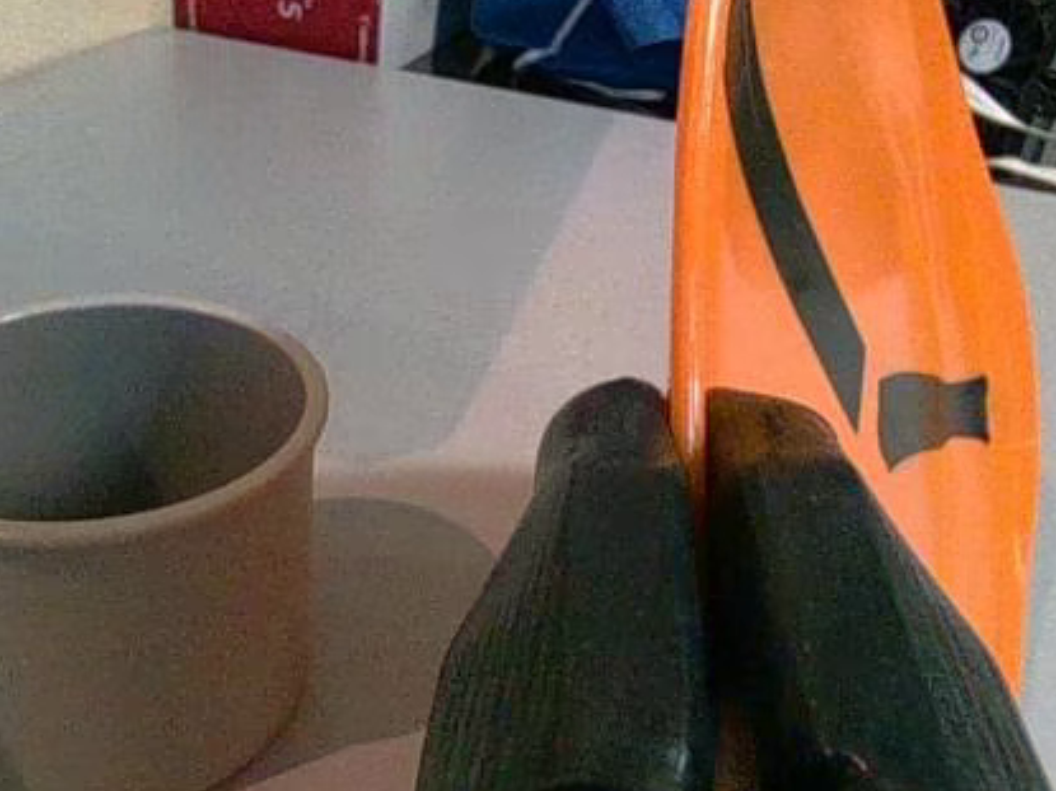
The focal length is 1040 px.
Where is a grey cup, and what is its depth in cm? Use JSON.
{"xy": [97, 535], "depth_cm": 16.8}
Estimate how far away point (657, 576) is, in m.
0.07
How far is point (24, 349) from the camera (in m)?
0.22
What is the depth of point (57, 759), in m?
0.19
